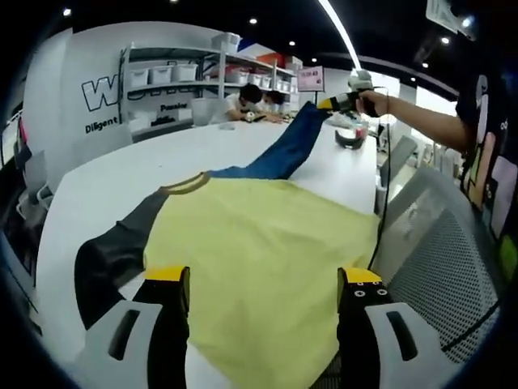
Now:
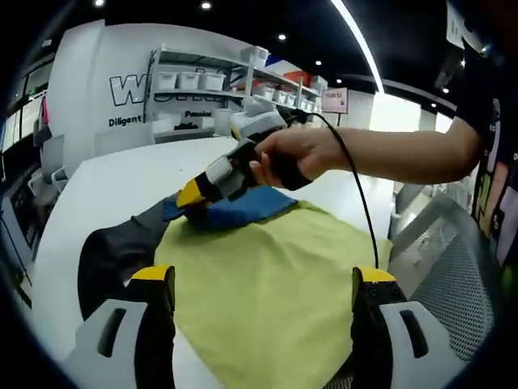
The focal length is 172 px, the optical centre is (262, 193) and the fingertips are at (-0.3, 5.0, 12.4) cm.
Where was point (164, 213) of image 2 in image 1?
[148, 213]
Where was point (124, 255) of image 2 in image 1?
[114, 263]
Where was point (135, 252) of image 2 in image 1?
[124, 258]
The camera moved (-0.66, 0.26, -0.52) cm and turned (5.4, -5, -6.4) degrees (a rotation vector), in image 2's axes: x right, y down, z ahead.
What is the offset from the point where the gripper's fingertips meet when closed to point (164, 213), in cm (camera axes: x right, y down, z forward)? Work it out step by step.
In image 1: (148, 213)
Lens distortion: too large to triangulate
Depth by eye ≈ 22.3 cm
Right of the camera ≈ -14.5 cm
Down from the camera ≈ 2.9 cm
From the fingertips = (right, down, depth) - fingertips = (-14.5, 2.9, 22.3) - (-0.3, 5.0, 12.4) = (-14.2, -2.1, 9.9) cm
Would closing now pinch that exact spot? no
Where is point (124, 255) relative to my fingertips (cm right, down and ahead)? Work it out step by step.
In image 1: (114, 263)
Lens distortion: too large to triangulate
Depth by eye ≈ 15.9 cm
Right of the camera ≈ -18.2 cm
Down from the camera ≈ 8.1 cm
From the fingertips = (right, down, depth) - fingertips = (-18.2, 8.1, 15.9) - (-0.3, 5.0, 12.4) = (-17.9, 3.1, 3.5) cm
Would closing now pinch that exact spot? no
